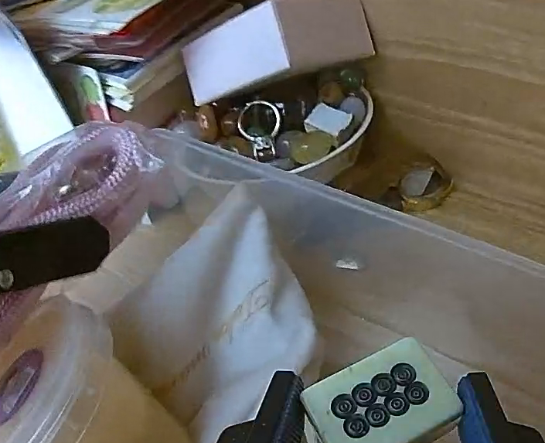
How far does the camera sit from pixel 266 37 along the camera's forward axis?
19.9 cm

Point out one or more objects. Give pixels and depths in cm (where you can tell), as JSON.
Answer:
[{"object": "clear bin", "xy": [461, 250]}, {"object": "mahjong tile", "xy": [379, 405], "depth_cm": 10.3}]

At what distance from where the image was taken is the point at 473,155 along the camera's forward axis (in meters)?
0.248

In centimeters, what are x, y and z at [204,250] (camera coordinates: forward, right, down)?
(16.7, -2.4, 1.0)

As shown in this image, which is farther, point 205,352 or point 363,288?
point 363,288

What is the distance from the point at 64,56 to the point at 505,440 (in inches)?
9.87

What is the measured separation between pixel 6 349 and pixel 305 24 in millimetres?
176

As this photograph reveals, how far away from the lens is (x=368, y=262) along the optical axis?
0.178 metres

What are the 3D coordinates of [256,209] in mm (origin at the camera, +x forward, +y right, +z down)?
(172, -6, -4)

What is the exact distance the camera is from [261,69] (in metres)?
0.208

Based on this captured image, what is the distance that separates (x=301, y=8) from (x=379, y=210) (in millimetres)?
108

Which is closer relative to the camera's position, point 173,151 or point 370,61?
point 173,151

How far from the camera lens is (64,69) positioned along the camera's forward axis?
0.241 meters

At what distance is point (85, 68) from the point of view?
0.234 meters

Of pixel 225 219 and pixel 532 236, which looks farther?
pixel 532 236

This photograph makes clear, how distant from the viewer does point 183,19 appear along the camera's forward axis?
0.229m

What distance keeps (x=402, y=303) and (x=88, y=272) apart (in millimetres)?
118

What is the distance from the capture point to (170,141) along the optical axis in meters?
0.227
